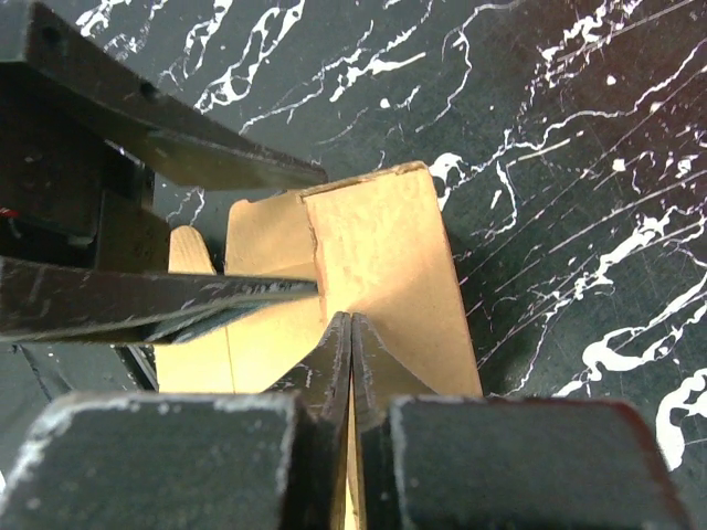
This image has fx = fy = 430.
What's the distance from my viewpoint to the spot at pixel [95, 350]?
About 0.292 metres
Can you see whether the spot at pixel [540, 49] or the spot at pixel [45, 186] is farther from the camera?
The spot at pixel [540, 49]
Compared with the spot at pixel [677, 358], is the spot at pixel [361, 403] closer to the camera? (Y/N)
Y
